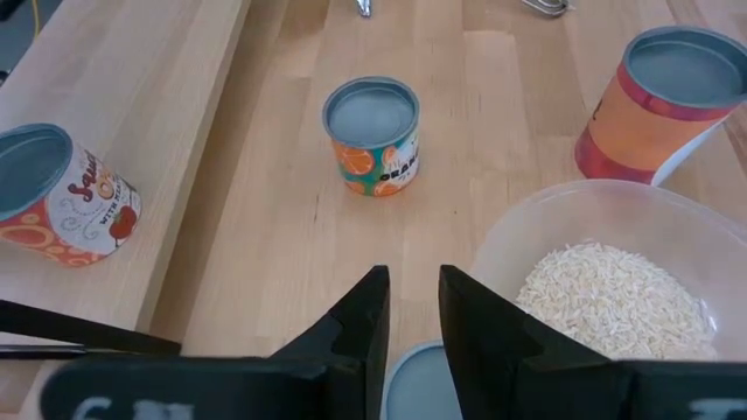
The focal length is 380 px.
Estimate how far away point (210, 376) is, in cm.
3.5
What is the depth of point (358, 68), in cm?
35.7
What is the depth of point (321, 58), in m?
0.368
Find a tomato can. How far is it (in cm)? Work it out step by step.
Location: (675, 91)
Endpoints: (611, 82), (709, 134)
Size in pixels = sqrt((709 - 611)^2 + (134 - 82)^2) = 111 px
Real size: about 6.0 cm
Depth = focal length * real size / size in pixels = 380 * 6.0 / 111 = 20.5 cm
